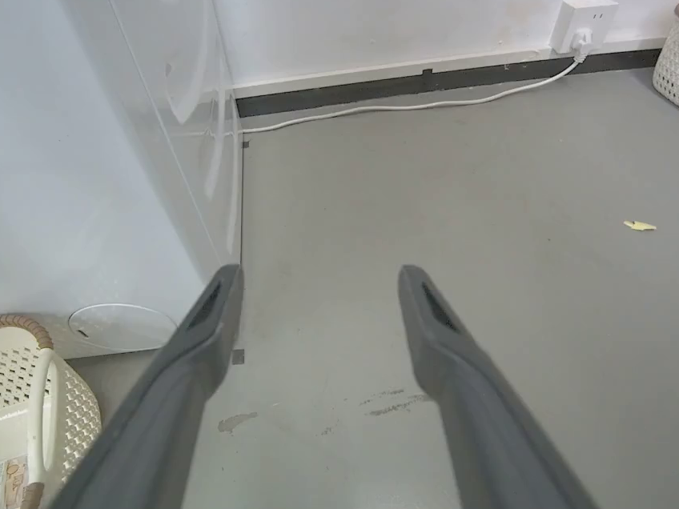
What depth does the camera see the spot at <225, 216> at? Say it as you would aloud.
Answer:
fifty-one centimetres
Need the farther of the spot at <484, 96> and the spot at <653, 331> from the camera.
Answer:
the spot at <484, 96>
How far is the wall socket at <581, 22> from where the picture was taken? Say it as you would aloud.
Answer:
seventy-six centimetres
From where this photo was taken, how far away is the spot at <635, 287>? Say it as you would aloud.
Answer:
fifty-five centimetres
